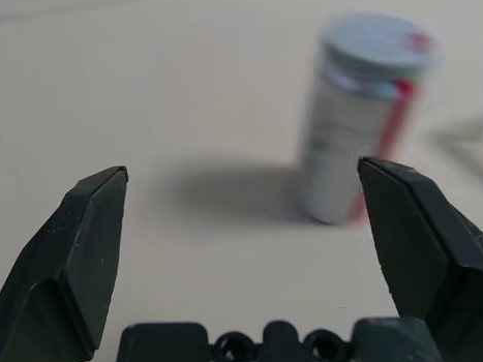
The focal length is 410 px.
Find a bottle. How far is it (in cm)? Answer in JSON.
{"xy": [364, 119], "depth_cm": 18.6}
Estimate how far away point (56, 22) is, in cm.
40.4
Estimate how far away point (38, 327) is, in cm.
7.5
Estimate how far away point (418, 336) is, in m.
0.062
